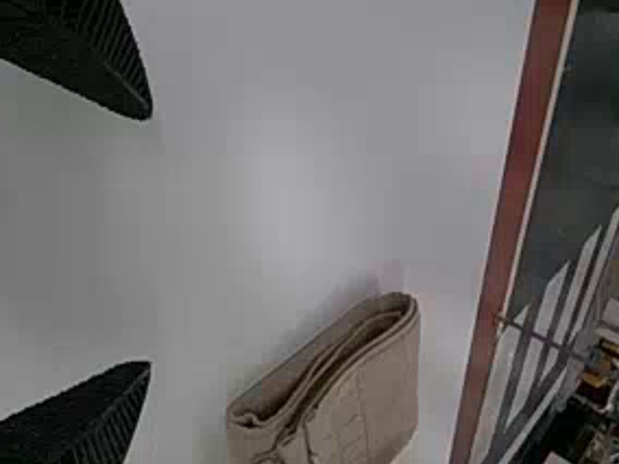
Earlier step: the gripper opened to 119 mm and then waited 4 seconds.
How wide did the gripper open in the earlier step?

It opened to 119 mm.

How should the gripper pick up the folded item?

Grip it gently across its folded layers so that it stays folded as it is lifted.

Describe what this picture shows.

A folded beige item that looks like cloth rests on a plain pale surface, with two dark ridged gripper fingers at the left and a cluttered background beyond the surface's reddish-brown edge.

What is the distance between the camera and pixel (578,194)? [metres] Tell me briefly.

I'd say 3.84 metres.

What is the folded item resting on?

The pale, flat surface

farther from camera: pixel (511,199) or pixel (491,301)? Tell me briefly.

Pixel (491,301) is farther.

From the camera's point of view, which is nearer: pixel (216,116) or pixel (587,238)? Tell me briefly.

Pixel (216,116) sits closer.

What distance separates the towel at (358,406) from the camera? [metres] Tell me briefly.

That's 0.41 metres.

